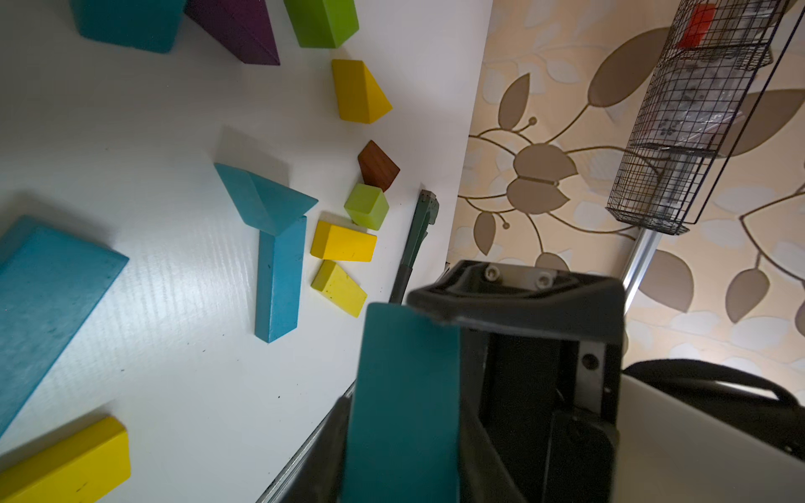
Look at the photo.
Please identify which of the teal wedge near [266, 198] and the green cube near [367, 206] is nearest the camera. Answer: the teal wedge
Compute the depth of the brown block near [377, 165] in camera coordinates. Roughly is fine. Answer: approximately 28 centimetres
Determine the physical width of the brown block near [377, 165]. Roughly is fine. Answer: approximately 4 centimetres
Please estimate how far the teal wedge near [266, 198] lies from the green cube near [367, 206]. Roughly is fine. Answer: approximately 12 centimetres
